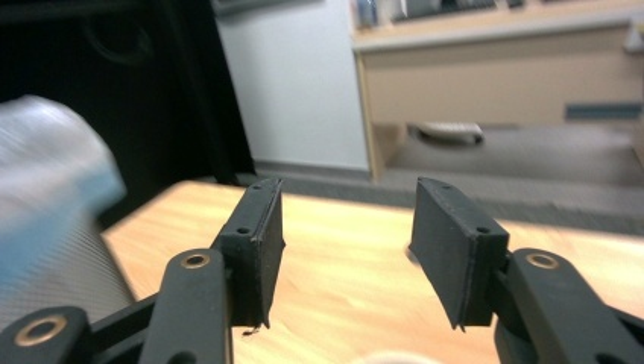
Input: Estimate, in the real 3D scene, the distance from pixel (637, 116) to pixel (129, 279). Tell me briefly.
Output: Estimated: 156.8 centimeters.
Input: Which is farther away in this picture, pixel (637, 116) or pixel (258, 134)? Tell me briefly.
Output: Pixel (258, 134), I'd say.
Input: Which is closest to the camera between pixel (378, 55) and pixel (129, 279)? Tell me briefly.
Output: Pixel (129, 279), I think.
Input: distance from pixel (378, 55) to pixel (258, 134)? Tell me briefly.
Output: Best guess: 88.7 centimeters.
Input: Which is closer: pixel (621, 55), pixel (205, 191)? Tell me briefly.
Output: That's pixel (205, 191).
